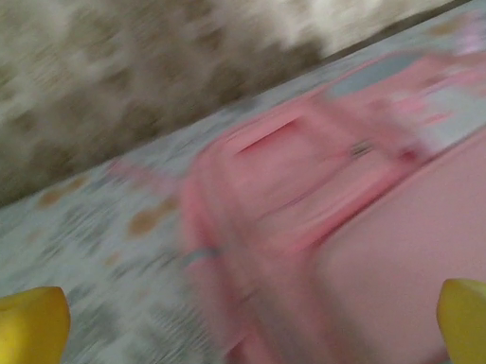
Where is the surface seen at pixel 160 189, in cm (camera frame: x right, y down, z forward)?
(-10.3, 0.9, 46.1)

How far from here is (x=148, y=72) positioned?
0.51m

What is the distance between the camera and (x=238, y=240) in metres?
0.28

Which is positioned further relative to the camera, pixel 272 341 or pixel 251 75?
pixel 251 75

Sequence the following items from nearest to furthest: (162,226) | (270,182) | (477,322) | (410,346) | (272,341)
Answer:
(477,322) → (410,346) → (272,341) → (270,182) → (162,226)

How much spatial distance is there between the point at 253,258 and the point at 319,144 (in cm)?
11.5

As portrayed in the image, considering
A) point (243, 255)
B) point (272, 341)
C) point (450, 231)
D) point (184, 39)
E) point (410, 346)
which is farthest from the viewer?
point (184, 39)

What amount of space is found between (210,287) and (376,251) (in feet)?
0.45

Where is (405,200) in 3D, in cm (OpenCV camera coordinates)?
(9.9, 1.2, 22.4)

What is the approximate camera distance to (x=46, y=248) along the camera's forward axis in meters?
0.44

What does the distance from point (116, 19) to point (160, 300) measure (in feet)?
1.14

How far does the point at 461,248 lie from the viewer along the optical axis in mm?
194

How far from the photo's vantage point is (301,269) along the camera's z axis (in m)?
0.24

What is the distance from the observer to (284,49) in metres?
0.55

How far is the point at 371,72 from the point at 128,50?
31.4cm

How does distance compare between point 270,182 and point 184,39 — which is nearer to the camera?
point 270,182

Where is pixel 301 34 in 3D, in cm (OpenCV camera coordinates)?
(8.6, -22.2, 54.4)

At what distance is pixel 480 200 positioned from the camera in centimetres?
20.6

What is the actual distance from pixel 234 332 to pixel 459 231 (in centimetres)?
15.7

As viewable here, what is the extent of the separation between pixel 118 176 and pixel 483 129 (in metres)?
0.42

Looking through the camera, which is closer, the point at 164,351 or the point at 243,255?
the point at 243,255

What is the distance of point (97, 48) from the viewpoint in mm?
472

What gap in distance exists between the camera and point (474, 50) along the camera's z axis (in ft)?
1.55
